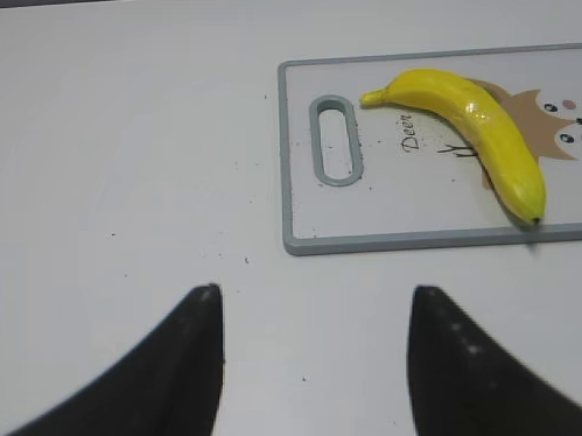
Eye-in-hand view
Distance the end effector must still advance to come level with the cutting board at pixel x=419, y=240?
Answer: 260 mm.
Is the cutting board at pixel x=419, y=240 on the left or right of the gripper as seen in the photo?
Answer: Right for the cutting board at pixel x=419, y=240.
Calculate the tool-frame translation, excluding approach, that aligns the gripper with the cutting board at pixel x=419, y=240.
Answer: Shift 78 mm to the right and 117 mm down.
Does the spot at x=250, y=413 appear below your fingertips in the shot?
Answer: Yes.
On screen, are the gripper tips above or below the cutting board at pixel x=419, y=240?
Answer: The gripper tips appear below the cutting board at pixel x=419, y=240 in the photo.
